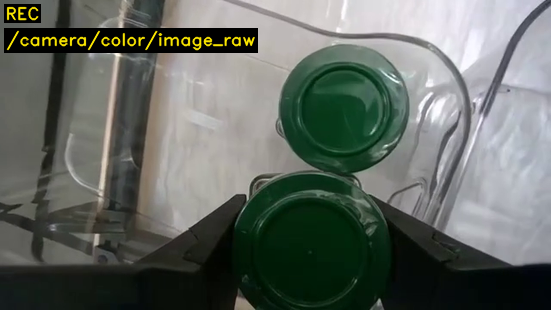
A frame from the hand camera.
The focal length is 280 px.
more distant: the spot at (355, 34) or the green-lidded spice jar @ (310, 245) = The spot at (355, 34)
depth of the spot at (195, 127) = 9.3 inches
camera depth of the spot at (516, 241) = 7.4 inches
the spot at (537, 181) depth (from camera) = 7.2 inches
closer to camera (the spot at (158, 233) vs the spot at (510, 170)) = The spot at (510, 170)
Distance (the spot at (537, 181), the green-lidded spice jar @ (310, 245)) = 7.8 inches
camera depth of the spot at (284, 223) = 2.9 inches
